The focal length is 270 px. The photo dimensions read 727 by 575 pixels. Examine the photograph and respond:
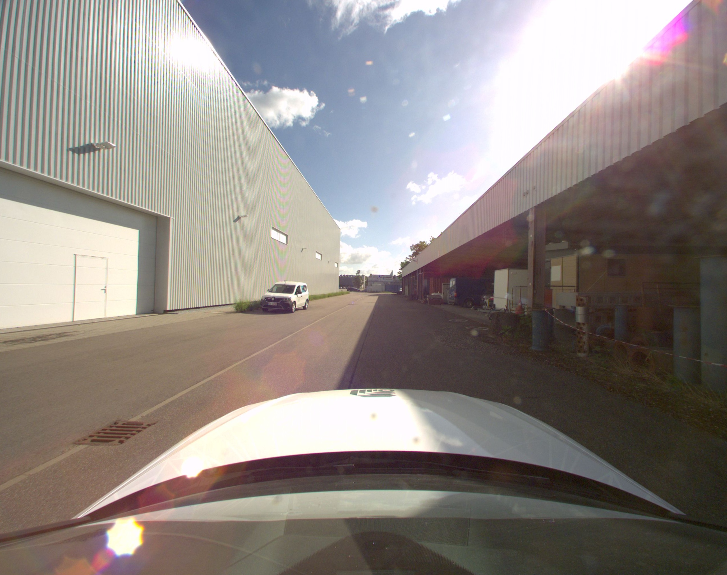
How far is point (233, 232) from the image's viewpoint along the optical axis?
17886 mm

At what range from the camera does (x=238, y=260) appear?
60.9 ft

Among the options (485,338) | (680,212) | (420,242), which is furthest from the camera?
(420,242)

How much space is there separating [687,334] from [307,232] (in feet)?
113

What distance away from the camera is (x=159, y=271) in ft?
41.2

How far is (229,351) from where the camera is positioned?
6706 millimetres

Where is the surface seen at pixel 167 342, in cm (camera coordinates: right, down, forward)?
(-541, 149, 730)

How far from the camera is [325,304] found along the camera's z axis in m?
23.8

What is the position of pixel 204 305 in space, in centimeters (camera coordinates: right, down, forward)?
(-915, 106, 1520)

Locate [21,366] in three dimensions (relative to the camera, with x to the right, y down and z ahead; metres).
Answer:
(-6.19, 1.42, 4.84)

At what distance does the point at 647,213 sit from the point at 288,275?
26634 mm

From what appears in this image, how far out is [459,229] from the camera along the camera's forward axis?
52.1ft

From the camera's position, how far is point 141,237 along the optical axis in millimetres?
11810

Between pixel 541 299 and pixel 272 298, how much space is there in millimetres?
12398

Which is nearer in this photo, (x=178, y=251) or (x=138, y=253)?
(x=138, y=253)

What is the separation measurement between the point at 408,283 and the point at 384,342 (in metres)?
44.0

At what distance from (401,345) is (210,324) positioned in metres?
7.38

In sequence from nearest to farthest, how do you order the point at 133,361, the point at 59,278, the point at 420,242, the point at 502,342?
the point at 133,361 → the point at 502,342 → the point at 59,278 → the point at 420,242

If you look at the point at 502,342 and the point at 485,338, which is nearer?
the point at 502,342

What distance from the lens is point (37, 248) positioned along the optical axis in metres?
8.29

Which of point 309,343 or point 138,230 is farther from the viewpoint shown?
point 138,230

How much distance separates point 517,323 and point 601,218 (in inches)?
400

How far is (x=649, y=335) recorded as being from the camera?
5.58 m
